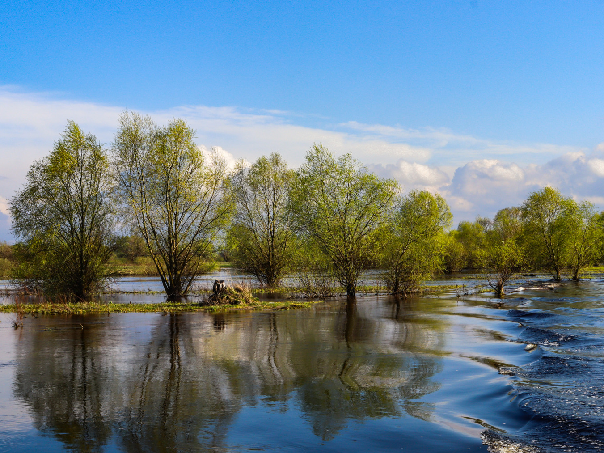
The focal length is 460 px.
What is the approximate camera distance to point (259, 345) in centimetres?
1484

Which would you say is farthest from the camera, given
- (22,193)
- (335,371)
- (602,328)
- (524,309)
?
(22,193)

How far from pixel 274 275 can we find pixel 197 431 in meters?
38.7

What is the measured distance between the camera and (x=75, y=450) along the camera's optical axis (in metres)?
6.40

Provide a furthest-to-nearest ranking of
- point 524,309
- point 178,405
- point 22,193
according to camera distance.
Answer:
point 22,193, point 524,309, point 178,405

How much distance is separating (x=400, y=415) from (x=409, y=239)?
1048 inches

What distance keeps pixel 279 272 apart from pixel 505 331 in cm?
2946

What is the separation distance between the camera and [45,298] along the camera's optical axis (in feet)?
101

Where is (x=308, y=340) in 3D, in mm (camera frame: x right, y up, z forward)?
(216, -3946, 15817)

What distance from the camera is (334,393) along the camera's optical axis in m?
9.23

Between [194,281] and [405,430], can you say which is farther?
[194,281]

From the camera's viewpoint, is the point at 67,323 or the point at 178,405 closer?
the point at 178,405

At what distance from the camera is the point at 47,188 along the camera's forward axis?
97.7 feet

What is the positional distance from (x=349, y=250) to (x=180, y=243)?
11.6m

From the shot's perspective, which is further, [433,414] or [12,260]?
[12,260]

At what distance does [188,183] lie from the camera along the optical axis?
3023 centimetres

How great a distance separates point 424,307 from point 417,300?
4611 mm

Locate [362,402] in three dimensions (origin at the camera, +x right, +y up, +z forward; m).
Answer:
(1.16, -3.34, 8.64)

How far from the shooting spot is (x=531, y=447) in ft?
21.9

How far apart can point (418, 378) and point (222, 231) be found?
2392cm

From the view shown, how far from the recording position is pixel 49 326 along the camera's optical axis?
19.2 m

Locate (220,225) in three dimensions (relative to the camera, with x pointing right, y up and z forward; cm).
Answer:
(-560, 8, 3156)

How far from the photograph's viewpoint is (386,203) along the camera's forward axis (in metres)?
31.9
